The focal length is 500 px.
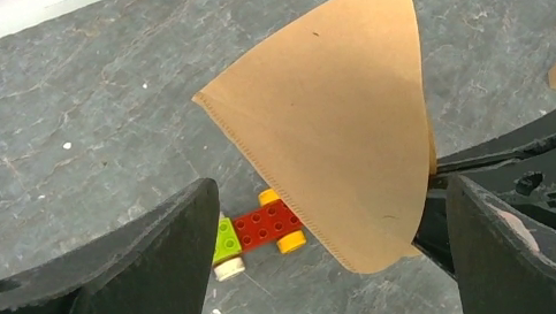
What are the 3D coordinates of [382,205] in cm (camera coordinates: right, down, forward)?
(3.9, 1.8, 18.3)

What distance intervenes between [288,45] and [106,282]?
0.110 m

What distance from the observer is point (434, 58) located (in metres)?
0.585

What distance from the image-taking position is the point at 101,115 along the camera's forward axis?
541 millimetres

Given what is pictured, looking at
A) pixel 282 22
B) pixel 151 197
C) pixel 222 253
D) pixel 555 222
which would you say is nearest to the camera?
pixel 555 222

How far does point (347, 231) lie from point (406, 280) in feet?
1.078

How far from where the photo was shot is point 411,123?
0.519ft

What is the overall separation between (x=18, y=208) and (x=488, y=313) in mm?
496

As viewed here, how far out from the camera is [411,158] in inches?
6.48

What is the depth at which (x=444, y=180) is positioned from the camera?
0.165 metres

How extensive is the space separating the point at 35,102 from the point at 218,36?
0.664 ft

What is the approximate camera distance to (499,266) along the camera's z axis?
98 millimetres

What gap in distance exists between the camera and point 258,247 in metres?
0.503

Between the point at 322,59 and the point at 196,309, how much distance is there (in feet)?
0.286

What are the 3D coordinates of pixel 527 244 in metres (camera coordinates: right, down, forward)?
(0.046, 0.016, 0.089)

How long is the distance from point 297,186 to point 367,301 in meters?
0.329

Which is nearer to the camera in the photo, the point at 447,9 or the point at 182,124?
the point at 182,124

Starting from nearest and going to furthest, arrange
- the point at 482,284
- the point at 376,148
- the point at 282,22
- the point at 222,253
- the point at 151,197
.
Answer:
the point at 482,284, the point at 376,148, the point at 222,253, the point at 151,197, the point at 282,22

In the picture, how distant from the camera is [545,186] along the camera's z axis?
0.129 metres

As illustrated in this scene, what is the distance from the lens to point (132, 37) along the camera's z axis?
573 mm

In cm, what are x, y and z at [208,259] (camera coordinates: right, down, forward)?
(-1.9, 2.8, 14.3)

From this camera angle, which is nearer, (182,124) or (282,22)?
(182,124)

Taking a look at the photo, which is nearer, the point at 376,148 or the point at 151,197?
the point at 376,148
